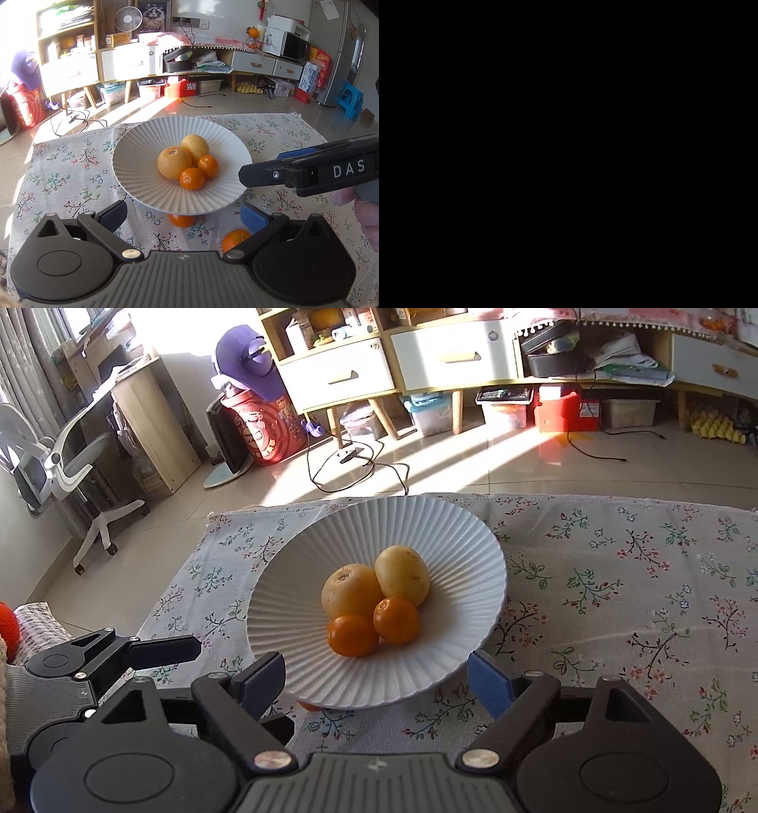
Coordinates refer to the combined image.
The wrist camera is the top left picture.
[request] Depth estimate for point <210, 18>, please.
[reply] ~106.9 cm
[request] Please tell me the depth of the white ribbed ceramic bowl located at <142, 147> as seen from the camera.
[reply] ~29.0 cm
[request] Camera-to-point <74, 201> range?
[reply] ~22.4 cm
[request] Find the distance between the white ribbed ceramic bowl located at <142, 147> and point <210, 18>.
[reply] ~141.6 cm
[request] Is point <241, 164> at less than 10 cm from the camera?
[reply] no
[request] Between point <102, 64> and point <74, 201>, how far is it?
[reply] ~95.5 cm
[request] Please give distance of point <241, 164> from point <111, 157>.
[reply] ~21.8 cm
